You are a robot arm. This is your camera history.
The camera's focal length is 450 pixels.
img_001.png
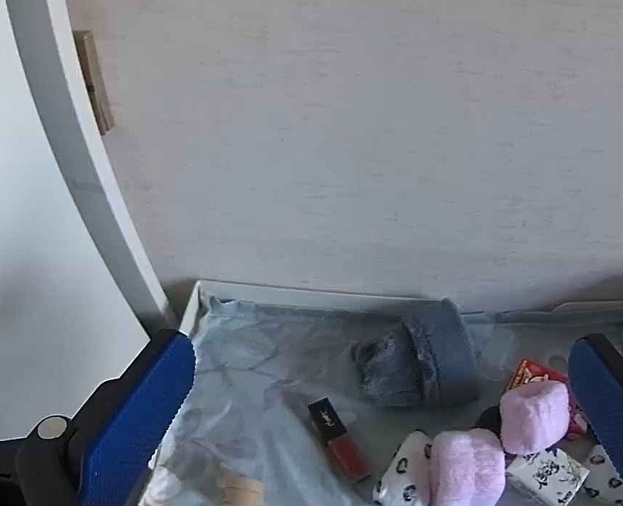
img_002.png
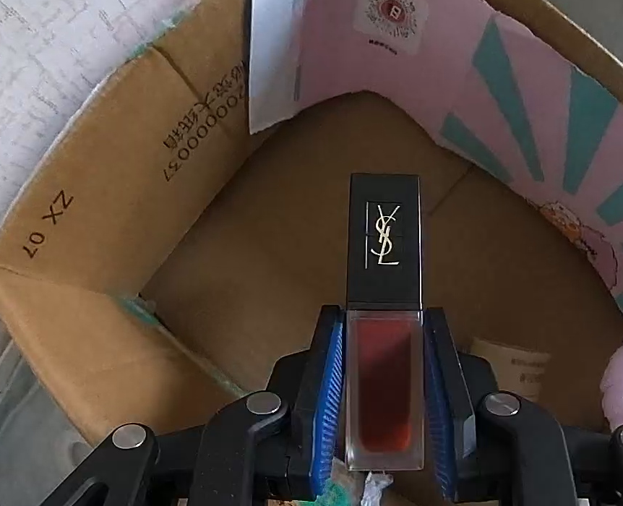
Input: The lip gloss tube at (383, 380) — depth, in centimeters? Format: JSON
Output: {"value_cm": 10.9}
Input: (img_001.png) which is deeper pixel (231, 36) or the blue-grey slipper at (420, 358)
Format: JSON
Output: {"value": "blue-grey slipper at (420, 358)"}
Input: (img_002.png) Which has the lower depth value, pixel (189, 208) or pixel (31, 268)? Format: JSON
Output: {"value": "pixel (31, 268)"}
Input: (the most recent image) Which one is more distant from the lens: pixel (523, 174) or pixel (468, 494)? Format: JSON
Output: {"value": "pixel (523, 174)"}
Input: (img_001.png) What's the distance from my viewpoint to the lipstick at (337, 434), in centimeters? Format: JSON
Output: {"value_cm": 38.0}
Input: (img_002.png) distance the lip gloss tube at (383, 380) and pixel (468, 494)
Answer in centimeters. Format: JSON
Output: {"value_cm": 4.3}
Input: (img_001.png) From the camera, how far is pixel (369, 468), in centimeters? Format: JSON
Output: {"value_cm": 35.7}
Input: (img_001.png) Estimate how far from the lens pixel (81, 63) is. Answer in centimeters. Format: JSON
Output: {"value_cm": 29.0}
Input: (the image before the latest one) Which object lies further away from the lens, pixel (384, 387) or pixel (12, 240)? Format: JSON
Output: {"value": "pixel (384, 387)"}
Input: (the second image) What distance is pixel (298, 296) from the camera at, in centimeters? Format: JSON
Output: {"value_cm": 19.6}
